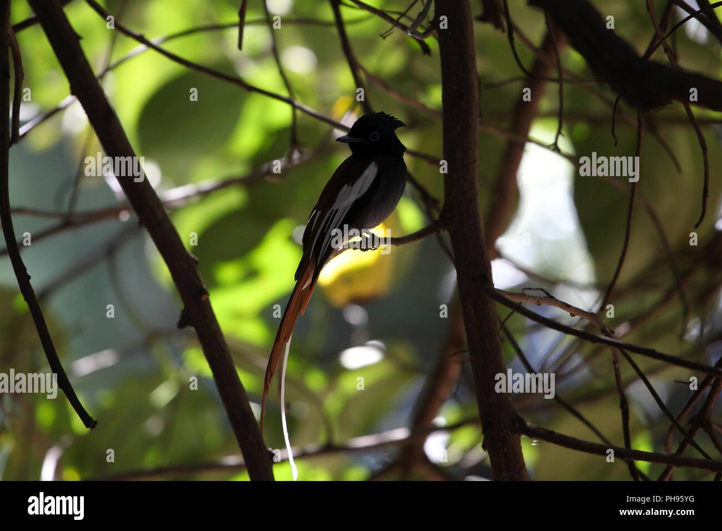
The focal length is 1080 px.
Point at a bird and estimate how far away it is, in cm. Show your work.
Pixel: (345, 214)
Opposite edges: (260, 430), (392, 116)
Apparent size = sqrt((392 - 260)**2 + (430 - 116)**2) = 341 px
Physical size ~ 19.5 cm
Distance = focal length * physical size / apparent size = 1080 * 19.5 / 341 = 61.8 cm
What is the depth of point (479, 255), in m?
0.640
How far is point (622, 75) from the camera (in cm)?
59.1
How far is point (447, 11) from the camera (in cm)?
66.3
